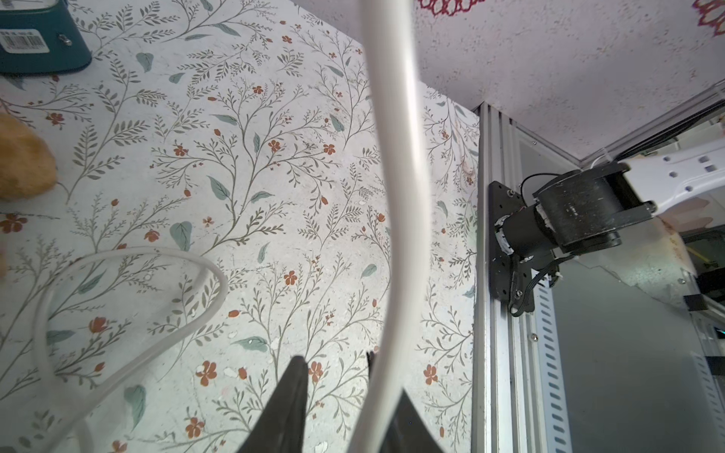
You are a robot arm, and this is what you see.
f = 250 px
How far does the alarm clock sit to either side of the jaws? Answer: left: 28.8 centimetres
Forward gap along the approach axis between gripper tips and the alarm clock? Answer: 22.6 centimetres
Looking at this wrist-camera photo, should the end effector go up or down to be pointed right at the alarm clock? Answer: up
